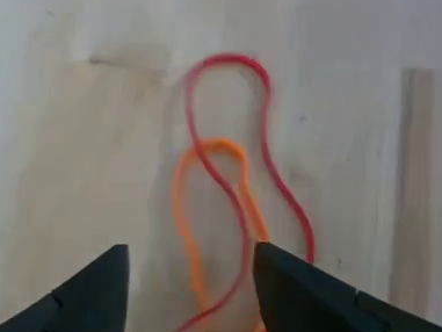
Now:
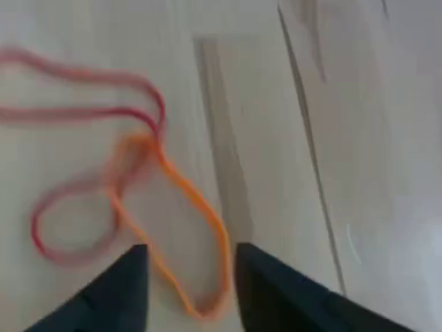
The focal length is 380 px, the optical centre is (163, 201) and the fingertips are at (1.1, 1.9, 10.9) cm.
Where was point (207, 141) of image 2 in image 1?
[390, 192]
